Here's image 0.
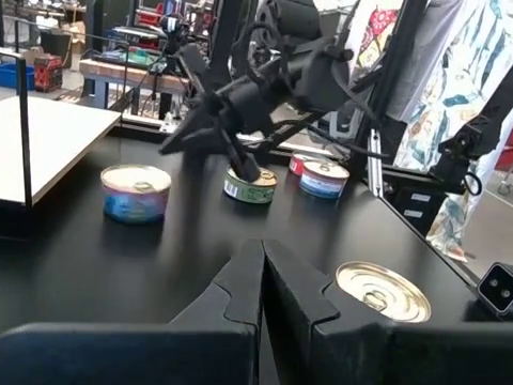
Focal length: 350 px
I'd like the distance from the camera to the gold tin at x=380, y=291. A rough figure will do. ~323 millimetres
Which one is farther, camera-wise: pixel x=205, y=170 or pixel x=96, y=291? pixel x=205, y=170
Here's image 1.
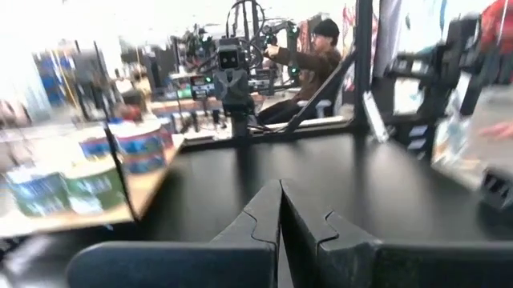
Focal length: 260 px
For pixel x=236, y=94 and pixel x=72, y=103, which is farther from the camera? pixel x=72, y=103
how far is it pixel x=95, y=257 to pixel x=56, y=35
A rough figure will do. ~4854 millimetres
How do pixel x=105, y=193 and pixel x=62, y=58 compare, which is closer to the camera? pixel x=105, y=193
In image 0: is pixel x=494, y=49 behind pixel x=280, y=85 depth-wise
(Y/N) Y
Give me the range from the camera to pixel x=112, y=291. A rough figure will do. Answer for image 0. ~302 millimetres
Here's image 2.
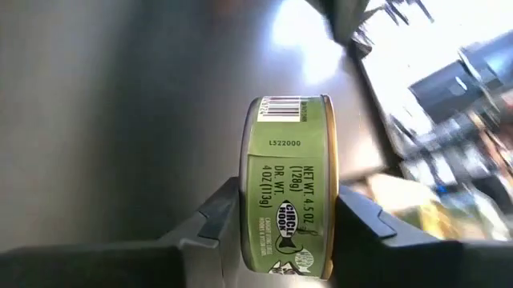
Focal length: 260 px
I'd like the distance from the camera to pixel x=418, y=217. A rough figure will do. ~262 millimetres
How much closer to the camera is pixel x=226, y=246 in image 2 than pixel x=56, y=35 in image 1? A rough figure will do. 3578 millimetres
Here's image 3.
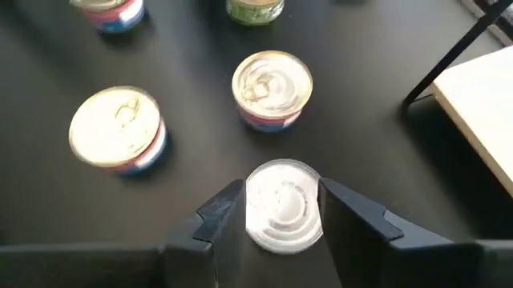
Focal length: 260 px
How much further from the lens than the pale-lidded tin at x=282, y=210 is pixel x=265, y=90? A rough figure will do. ~41 millimetres
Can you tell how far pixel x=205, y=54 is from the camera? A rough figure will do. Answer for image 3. ~354 millimetres
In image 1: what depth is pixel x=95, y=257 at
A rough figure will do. ~34 millimetres
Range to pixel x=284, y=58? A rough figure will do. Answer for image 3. ~294 millimetres
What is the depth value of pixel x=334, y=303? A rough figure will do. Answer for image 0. ~67 millimetres
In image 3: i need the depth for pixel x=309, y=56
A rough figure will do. ~359 millimetres
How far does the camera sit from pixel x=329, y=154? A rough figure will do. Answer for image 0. ~856 millimetres
